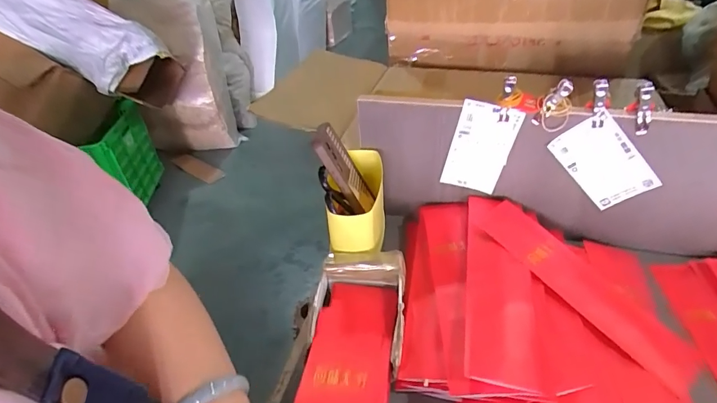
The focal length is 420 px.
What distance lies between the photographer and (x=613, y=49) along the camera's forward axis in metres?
0.815

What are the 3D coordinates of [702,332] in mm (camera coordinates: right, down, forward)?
(402, 153, 485)

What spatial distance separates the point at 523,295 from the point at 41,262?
0.443 metres

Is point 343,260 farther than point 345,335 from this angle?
Yes

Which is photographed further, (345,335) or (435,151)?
(435,151)

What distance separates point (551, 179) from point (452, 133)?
147 mm

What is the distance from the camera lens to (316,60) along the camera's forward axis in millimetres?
971

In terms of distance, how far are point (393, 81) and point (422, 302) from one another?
58.9cm

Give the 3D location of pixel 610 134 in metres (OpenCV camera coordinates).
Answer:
(0.303, -0.081, 0.500)

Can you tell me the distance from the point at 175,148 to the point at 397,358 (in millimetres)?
2068

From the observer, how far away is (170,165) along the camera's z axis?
6.745 feet

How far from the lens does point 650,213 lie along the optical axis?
543 mm

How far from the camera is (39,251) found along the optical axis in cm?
23.9

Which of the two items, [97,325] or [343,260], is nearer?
[97,325]

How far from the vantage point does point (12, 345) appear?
0.646 feet

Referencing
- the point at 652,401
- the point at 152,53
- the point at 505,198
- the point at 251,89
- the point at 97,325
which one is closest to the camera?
the point at 97,325

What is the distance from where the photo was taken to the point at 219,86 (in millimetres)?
2183

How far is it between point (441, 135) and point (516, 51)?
47.4cm

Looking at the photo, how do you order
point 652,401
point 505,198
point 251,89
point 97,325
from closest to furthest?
point 97,325 → point 652,401 → point 505,198 → point 251,89

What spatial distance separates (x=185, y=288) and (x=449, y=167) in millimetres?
376

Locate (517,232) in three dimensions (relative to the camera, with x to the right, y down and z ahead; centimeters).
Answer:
(20.5, 4.0, 53.6)

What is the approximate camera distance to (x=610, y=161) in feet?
1.705

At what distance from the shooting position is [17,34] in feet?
4.792
